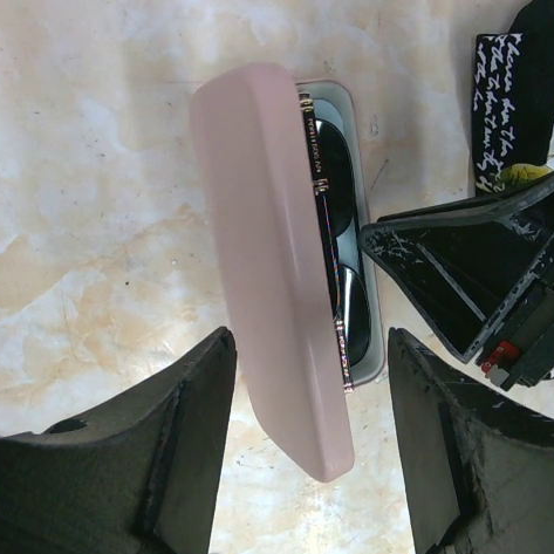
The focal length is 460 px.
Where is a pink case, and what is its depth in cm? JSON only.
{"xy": [247, 123], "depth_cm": 15.4}
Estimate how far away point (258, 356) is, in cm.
20.7
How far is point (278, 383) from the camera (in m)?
0.19
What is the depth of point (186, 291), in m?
0.23
